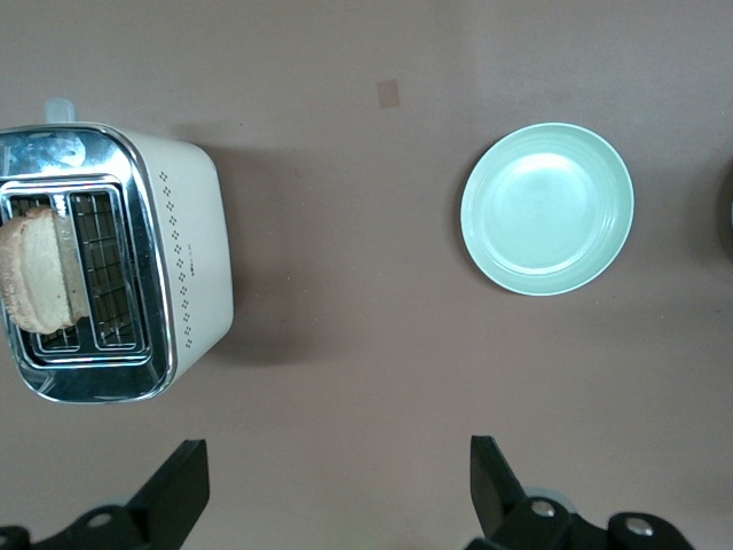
<question>Which of the bread slice seen at (44,300) or the toaster seen at (139,195) survives longer if the picture is cropped upward from its bottom?</question>
<answer>The toaster</answer>
<question>Which direction, left or right, would you tug the bread slice seen at (44,300) to get it nearer the middle of the image?</question>
<answer>Right</answer>
<question>Measuring sideways from the toaster seen at (139,195), which edge of the frame, left or right, could a ruler reach only in the longest distance?</question>
<answer>Right</answer>
